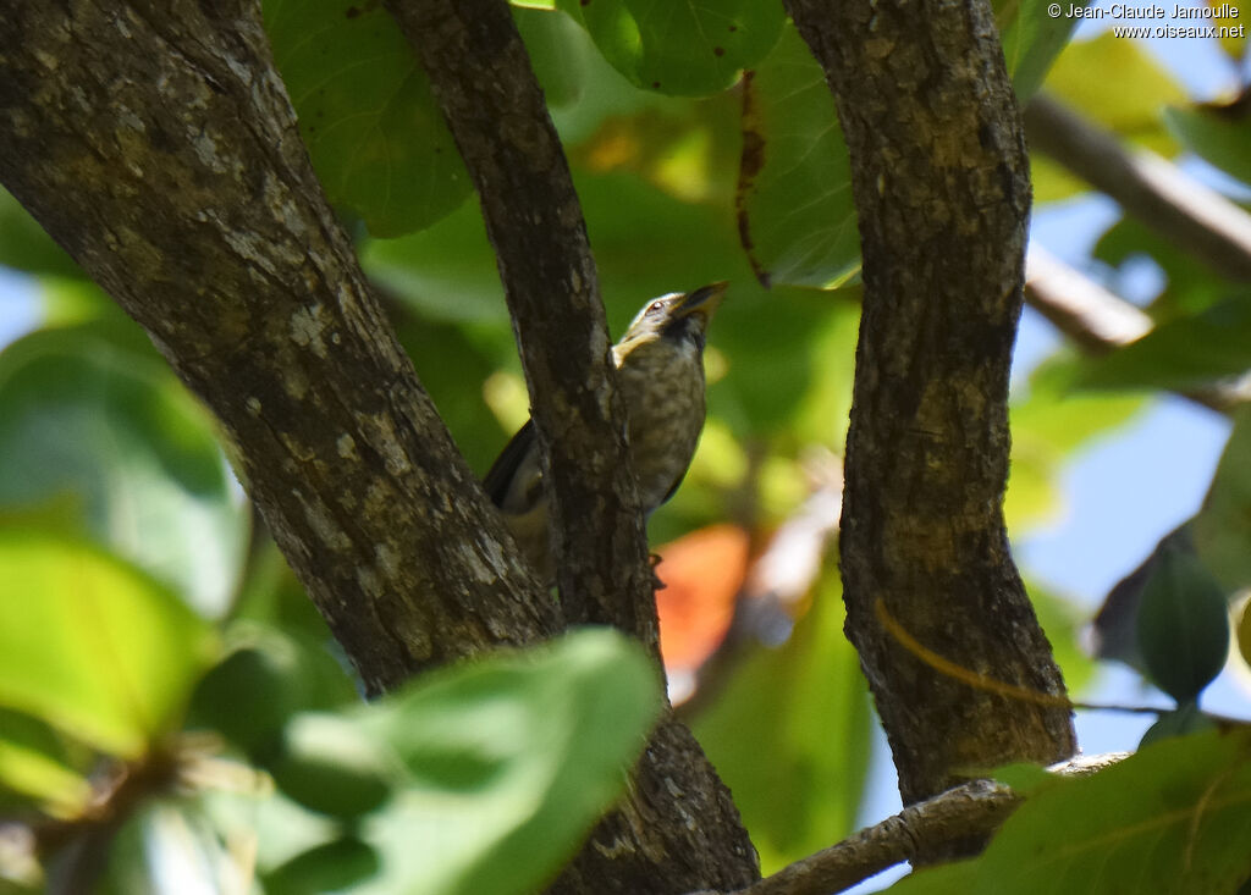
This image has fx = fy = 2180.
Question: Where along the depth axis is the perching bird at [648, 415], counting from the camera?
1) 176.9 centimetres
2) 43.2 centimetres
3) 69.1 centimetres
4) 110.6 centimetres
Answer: 4

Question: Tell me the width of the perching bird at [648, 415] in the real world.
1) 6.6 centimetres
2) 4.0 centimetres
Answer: 1

